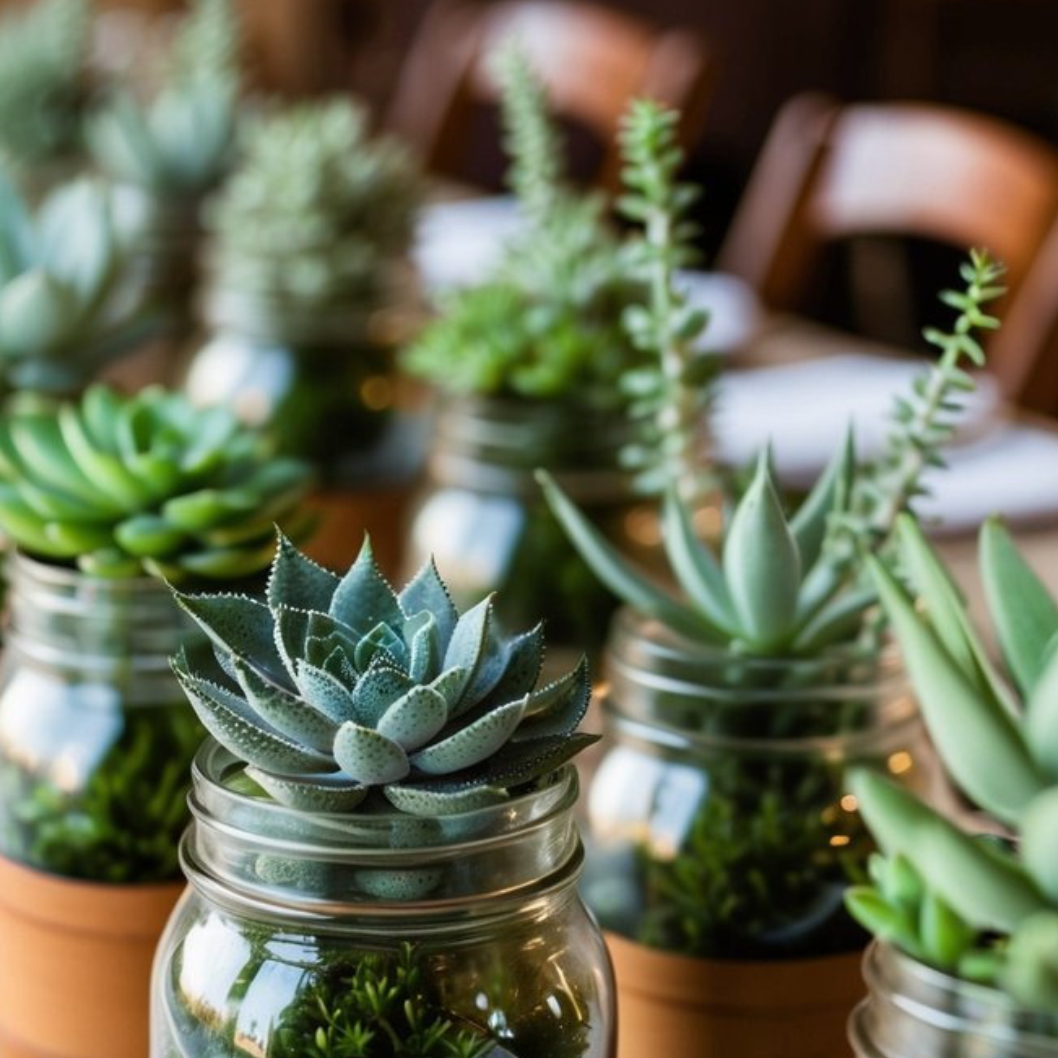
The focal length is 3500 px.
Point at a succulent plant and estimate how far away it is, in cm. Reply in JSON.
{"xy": [810, 545], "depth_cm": 77.8}
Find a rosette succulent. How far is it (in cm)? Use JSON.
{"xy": [377, 693], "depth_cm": 65.4}
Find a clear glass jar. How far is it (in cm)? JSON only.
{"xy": [379, 979], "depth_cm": 65.7}
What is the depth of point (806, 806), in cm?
76.1
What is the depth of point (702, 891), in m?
0.762
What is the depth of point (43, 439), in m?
0.837
